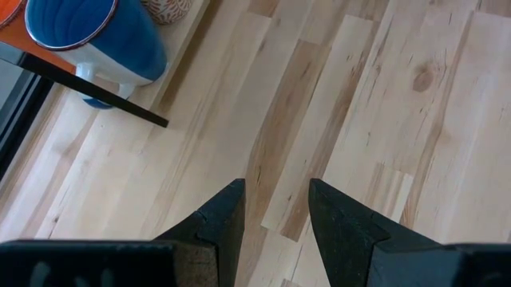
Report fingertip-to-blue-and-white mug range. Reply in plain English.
Measured from the fingertips, the blue-and-white mug is 191 mm away.
